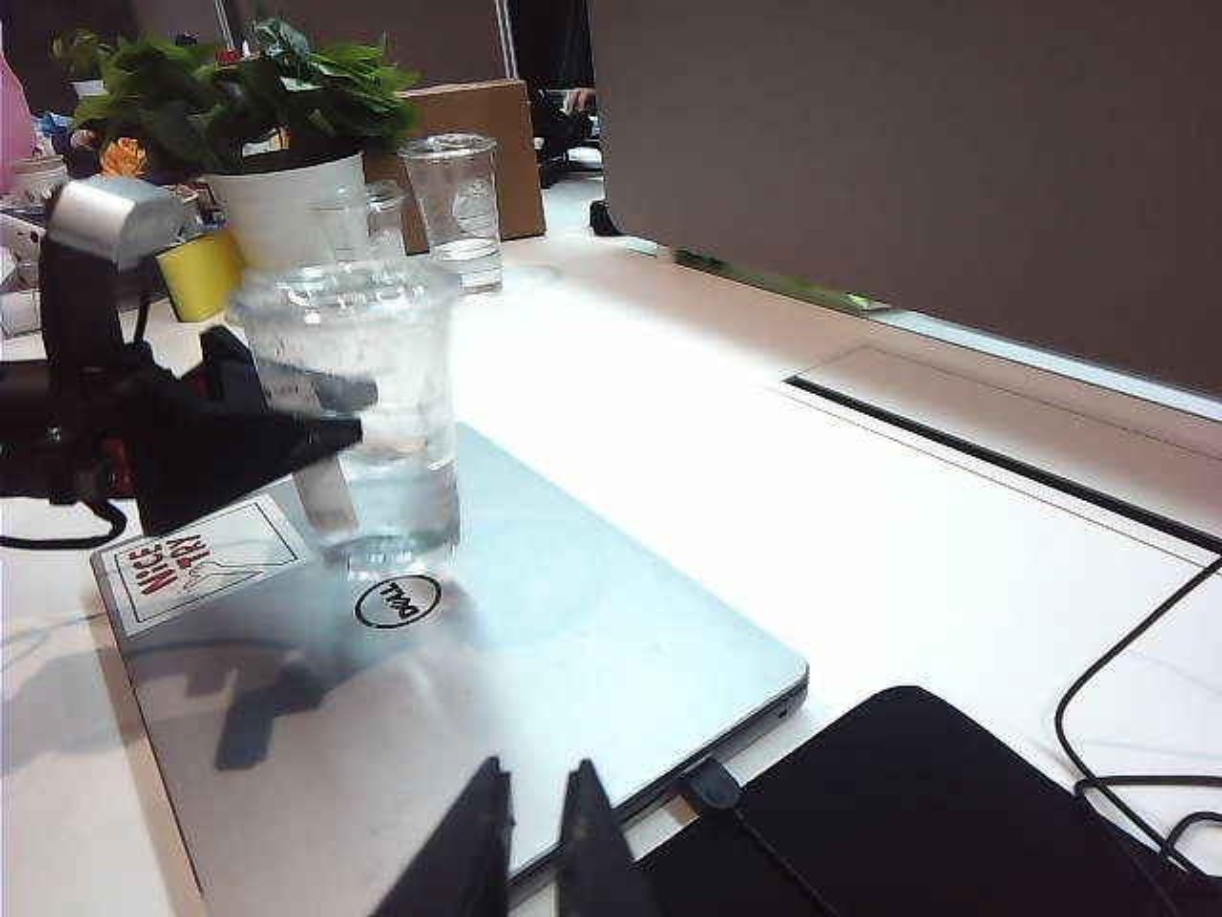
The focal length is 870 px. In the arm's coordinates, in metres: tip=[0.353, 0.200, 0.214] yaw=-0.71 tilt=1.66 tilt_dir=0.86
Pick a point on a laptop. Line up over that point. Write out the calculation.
Laptop: at (325, 707)
Going straight down, the gripper lands: below the image
Offset right in the image ~ -0.125 m
Offset up in the image ~ 0.204 m
Image right, in the arm's axes = (cos(yaw), sin(yaw)) = (cos(-0.71), sin(-0.71)) = (0.758, -0.652)
Image up, in the arm's axes = (-sin(yaw), cos(yaw)) = (0.652, 0.758)
Move = offset right * image right + offset up * image up = -0.125 * (0.758, -0.652) + 0.204 * (0.652, 0.758) = (0.038, 0.236) m
Goal = tip + move = (0.353, 0.200) + (0.038, 0.236) = (0.391, 0.436) m
Length of the move = sqrt(0.038**2 + 0.236**2) = 0.239 m
Lined up to begin with (within 0.02 m)? 0.239 >= 0.02, so no
